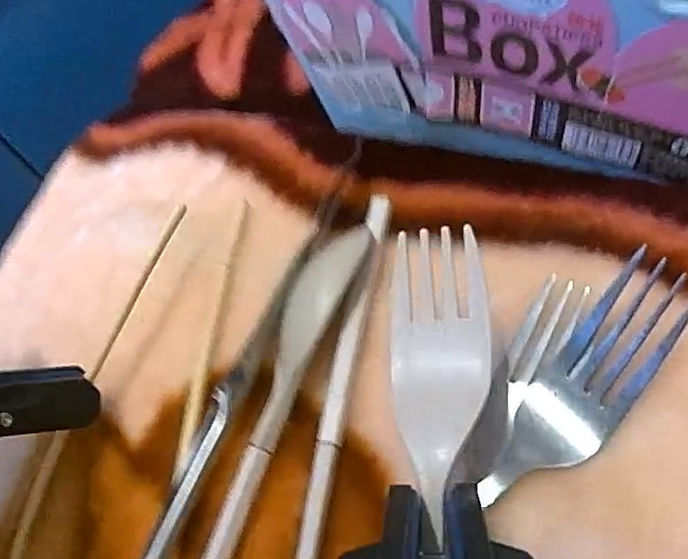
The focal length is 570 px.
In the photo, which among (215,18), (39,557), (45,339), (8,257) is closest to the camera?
(39,557)

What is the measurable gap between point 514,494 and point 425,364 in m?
0.04

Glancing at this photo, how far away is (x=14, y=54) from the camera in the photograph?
1.939 ft

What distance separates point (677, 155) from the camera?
159 millimetres

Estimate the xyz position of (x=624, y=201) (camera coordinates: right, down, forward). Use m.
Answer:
(0.090, -0.028, 0.168)

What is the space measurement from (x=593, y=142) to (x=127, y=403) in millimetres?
195

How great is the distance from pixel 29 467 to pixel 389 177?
0.654 ft

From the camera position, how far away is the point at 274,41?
1.040 feet

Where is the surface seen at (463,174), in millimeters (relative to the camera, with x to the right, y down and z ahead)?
(42, -39, 202)

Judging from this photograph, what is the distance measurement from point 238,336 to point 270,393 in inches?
1.15

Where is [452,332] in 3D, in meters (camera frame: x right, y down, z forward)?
(0.028, 0.014, 0.146)

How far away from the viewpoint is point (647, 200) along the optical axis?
0.17 metres

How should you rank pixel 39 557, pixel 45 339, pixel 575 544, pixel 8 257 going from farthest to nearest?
1. pixel 8 257
2. pixel 45 339
3. pixel 39 557
4. pixel 575 544

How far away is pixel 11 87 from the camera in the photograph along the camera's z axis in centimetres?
61.2

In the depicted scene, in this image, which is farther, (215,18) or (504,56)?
(215,18)

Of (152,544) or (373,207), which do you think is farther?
(373,207)

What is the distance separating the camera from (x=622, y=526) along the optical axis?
0.385 ft

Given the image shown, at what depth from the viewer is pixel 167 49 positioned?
1.237ft

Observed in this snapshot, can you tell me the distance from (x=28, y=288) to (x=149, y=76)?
0.564 ft

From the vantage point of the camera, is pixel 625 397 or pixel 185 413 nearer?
pixel 625 397

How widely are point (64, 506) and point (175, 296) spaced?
98 mm

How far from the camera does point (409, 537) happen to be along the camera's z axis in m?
0.10

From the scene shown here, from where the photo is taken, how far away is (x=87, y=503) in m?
0.19
